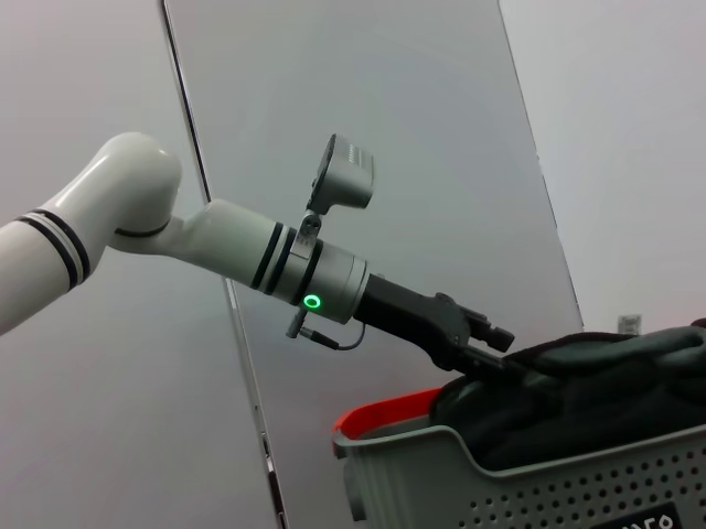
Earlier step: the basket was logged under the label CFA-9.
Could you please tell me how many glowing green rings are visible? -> There is one glowing green ring.
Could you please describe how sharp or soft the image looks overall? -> The image looks a little soft and slightly grainy, though the main objects are still easy to make out.
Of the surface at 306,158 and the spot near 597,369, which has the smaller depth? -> the spot near 597,369
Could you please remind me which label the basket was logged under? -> The basket was logged under the label CFA-9.
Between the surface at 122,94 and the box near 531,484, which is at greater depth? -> the surface at 122,94
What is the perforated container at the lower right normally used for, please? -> It is normally used for holding and carrying items such as laundry or household goods.
